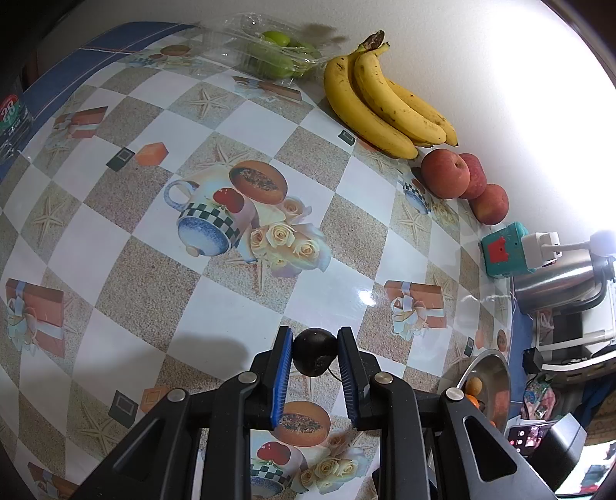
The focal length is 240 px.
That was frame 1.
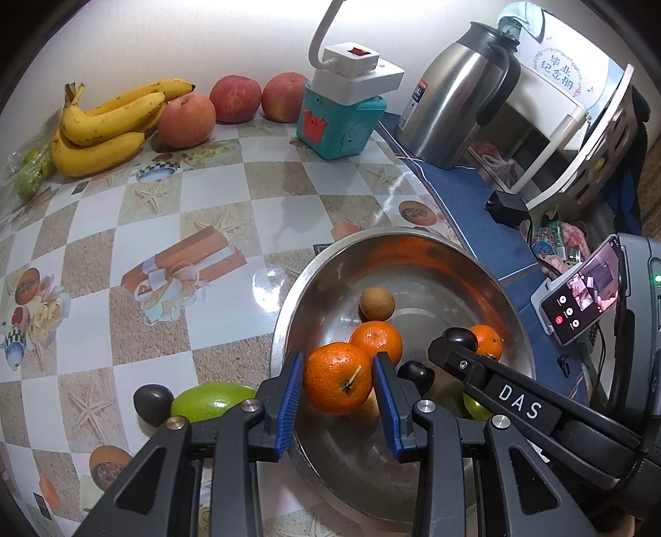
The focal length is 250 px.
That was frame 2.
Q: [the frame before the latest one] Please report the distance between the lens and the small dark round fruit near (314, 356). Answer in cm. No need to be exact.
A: About 11 cm
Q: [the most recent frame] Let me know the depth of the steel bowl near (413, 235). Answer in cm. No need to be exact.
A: About 21 cm
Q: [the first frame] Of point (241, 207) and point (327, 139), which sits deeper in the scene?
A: Point (327, 139)
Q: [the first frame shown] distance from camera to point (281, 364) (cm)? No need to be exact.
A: About 9 cm
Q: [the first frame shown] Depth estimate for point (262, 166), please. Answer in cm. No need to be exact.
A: About 19 cm
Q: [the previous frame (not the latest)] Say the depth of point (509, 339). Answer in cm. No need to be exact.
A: About 32 cm
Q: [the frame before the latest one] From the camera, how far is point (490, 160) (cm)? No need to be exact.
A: About 31 cm
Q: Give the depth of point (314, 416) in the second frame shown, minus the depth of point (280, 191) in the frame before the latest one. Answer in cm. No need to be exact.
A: -5 cm
